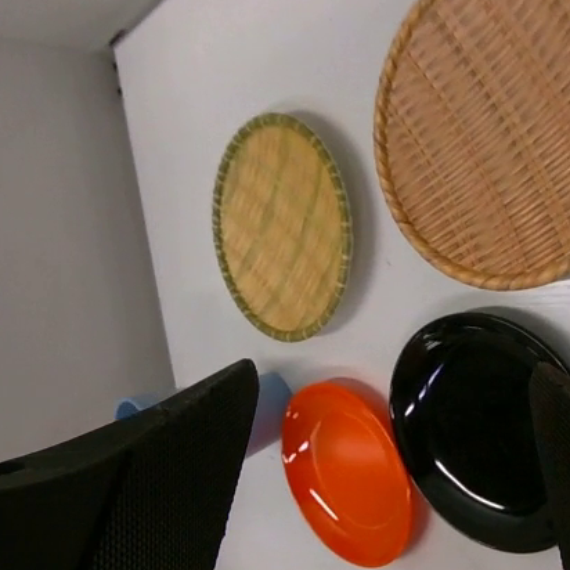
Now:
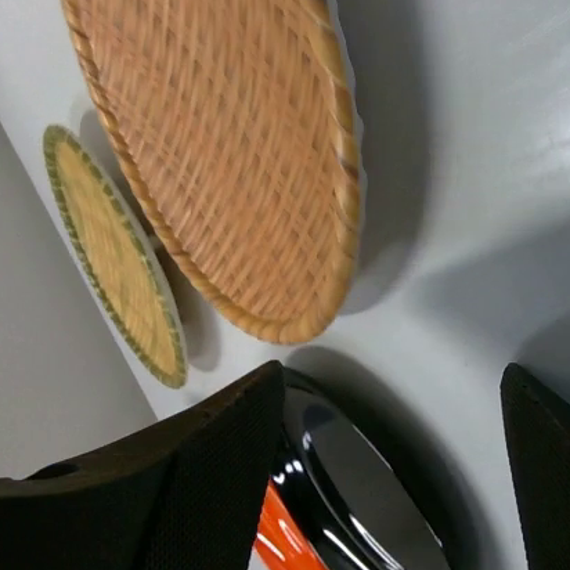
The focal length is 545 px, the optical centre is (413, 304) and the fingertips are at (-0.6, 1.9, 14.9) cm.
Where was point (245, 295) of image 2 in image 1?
[469, 257]
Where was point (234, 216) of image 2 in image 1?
[476, 204]
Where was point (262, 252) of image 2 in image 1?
[501, 229]
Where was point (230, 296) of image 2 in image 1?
[450, 257]
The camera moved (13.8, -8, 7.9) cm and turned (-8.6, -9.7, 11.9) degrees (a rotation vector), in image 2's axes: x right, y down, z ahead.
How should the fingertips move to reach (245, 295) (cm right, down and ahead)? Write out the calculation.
In image 1: (469, 257)
Lens distortion: small
Corrected for the turn = (469, 257) rotated by (8.6, 9.7, -11.9) degrees = (547, 149)
Parallax in x = 547 - 245 = 302 px
Pixels from centre = 547 - 413 = 134 px
Depth = (focal length · move right - pixels from centre · move ahead) / parallax = (545 · 13.8 - 134 · 7.9) / 302 = (7521 - 1058.6) / 302 = 6462.4 / 302 = 21.4 cm
Right of the camera = (x - centre x) · depth / focal length = (245 - 413) · 21.4 / 545 = -6.6 cm
Down from the camera = (y - centre y) · depth / focal length = (295 - 304) · 21.4 / 545 = -0.4 cm
Offset = (right, down, depth) - fingertips = (-6.6, -0.4, 21.4) - (-0.6, 1.9, 14.9) = (-6.0, -2.3, 6.5) cm
Would closing now pinch that exact spot? no
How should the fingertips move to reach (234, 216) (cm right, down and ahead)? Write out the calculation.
In image 1: (476, 204)
Lens distortion: small
Corrected for the turn = (476, 204) rotated by (8.6, 9.7, -11.9) degrees = (544, 90)
Parallax in x = 544 - 234 = 310 px
Pixels from centre = 544 - 413 = 131 px
Depth = (focal length · move right - pixels from centre · move ahead) / parallax = (545 · 13.8 - 131 · 7.9) / 310 = (7521 - 1034.9) / 310 = 6486.1 / 310 = 20.9 cm
Right of the camera = (x - centre x) · depth / focal length = (234 - 413) · 20.9 / 545 = -6.9 cm
Down from the camera = (y - centre y) · depth / focal length = (216 - 304) · 20.9 / 545 = -3.4 cm
Offset = (right, down, depth) - fingertips = (-6.9, -3.4, 20.9) - (-0.6, 1.9, 14.9) = (-6.3, -5.3, 6.0) cm
Would closing now pinch that exact spot? no
